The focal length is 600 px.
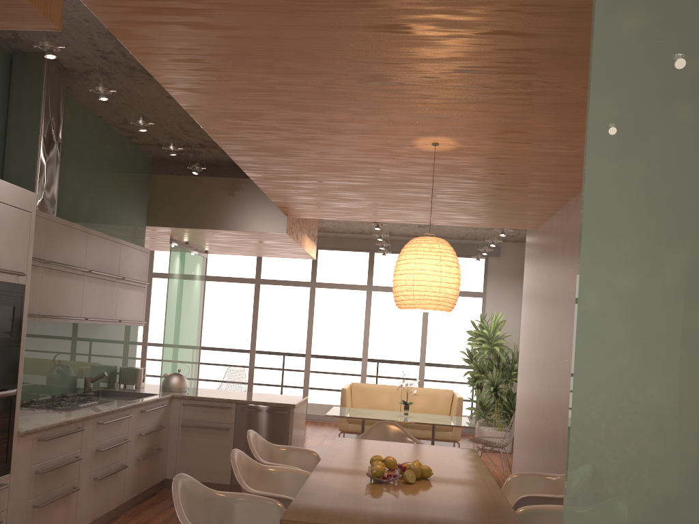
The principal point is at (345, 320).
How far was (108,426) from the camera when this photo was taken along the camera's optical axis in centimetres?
455

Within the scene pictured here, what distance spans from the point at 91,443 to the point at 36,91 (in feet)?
8.19

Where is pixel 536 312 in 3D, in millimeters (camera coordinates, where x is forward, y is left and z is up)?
(5858, -1864, 75)

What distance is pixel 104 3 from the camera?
2324 mm

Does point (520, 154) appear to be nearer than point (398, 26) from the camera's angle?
No

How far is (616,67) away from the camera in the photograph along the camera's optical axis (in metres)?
0.98

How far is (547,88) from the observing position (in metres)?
2.81

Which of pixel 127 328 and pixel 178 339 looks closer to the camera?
pixel 127 328

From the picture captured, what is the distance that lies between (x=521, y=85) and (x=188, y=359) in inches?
253

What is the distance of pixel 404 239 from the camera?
35.2ft

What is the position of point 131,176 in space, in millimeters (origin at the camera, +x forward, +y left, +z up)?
(6170, 2188, 1477)

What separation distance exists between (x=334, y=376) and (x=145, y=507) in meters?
5.88

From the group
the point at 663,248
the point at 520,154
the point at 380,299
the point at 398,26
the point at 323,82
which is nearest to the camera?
the point at 663,248

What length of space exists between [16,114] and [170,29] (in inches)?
91.3

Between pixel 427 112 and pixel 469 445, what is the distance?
22.9 ft

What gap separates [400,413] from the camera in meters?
8.27

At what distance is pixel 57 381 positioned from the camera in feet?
16.7

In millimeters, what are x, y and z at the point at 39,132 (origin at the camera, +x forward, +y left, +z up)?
(4169, 2115, 1300)

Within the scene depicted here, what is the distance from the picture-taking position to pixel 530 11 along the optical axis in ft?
7.15

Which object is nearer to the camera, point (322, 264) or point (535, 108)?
point (535, 108)

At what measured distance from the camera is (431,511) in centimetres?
273

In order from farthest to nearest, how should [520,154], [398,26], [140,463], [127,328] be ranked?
[127,328] > [140,463] > [520,154] > [398,26]

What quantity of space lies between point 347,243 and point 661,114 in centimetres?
987
